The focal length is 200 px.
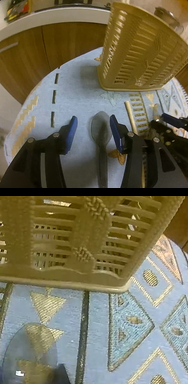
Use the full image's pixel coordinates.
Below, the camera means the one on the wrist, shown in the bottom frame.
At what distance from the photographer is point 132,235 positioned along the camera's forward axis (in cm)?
11.8

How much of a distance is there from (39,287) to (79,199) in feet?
0.274

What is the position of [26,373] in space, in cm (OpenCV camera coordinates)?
(-4.1, 5.3, 11.3)

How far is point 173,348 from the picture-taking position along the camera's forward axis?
0.529ft

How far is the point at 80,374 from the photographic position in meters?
0.126

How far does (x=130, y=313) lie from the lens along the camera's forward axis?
0.539 ft

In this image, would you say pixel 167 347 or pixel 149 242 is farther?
pixel 167 347

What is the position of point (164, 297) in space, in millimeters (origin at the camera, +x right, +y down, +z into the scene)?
(71, 5, 188)

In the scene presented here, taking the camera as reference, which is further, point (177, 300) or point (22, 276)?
point (177, 300)

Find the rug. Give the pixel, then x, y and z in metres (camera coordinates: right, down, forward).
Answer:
(143, 320), at (0.043, 0.024, 0.165)

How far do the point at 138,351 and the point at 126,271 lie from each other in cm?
6.1

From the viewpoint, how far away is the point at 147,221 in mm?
111

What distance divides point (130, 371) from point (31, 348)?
75 millimetres

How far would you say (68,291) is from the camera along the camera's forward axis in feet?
0.518

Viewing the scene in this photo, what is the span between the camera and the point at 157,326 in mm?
167

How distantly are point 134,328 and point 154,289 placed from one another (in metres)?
0.050

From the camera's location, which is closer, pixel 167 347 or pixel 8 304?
pixel 8 304

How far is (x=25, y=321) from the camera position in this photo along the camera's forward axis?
0.135m

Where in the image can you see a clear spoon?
[30,352]
